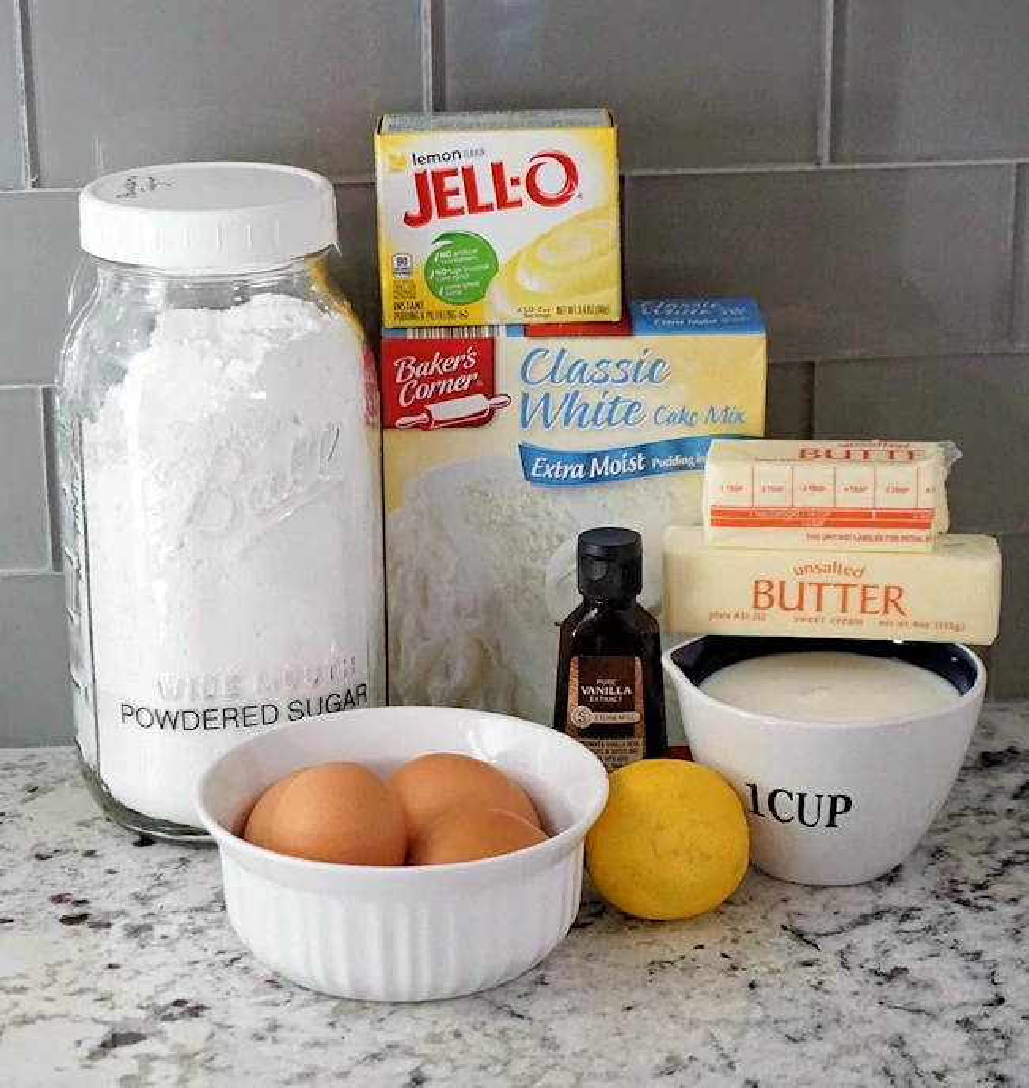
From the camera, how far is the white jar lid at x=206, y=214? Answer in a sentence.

The white jar lid at x=206, y=214 has a depth from the camera of 88 centimeters.

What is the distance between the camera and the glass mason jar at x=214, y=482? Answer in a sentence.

The depth at the glass mason jar at x=214, y=482 is 90 centimeters.

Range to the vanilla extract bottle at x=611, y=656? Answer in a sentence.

In camera coordinates, the vanilla extract bottle at x=611, y=656 has a depth of 93 centimeters.

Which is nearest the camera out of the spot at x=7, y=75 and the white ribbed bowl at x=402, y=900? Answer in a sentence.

Between the spot at x=7, y=75 and the white ribbed bowl at x=402, y=900, the lens is nearest to the white ribbed bowl at x=402, y=900.

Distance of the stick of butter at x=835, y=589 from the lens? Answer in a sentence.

From the lens, the stick of butter at x=835, y=589 is about 91 centimeters away.

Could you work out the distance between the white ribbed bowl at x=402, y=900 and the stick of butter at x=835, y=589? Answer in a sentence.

The vector from the white ribbed bowl at x=402, y=900 to the stick of butter at x=835, y=589 has a length of 20 centimeters.

